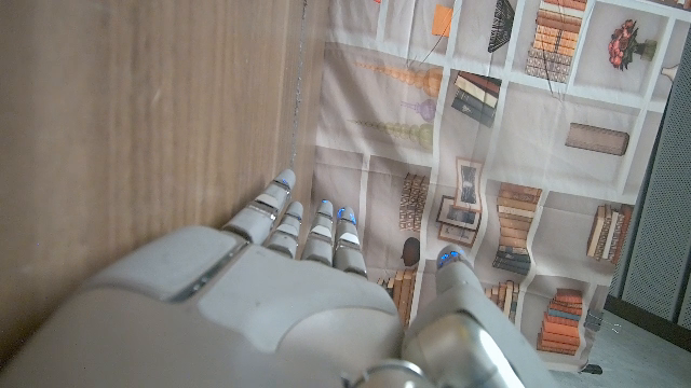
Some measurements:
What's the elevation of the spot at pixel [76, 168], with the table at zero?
It's 0.0 cm up.
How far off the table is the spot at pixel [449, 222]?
Its height is 34.1 cm.
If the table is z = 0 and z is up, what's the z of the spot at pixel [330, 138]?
It's 3.2 cm up.
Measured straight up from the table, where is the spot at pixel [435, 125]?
Its height is 26.9 cm.
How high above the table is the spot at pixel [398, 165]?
It's 19.5 cm up.
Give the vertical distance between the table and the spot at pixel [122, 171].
Its height is 0.0 cm.
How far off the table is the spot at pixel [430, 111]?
It's 25.1 cm up.
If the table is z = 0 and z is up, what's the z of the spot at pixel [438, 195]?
It's 30.0 cm up.
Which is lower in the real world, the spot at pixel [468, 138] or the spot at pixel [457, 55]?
It's the spot at pixel [457, 55].
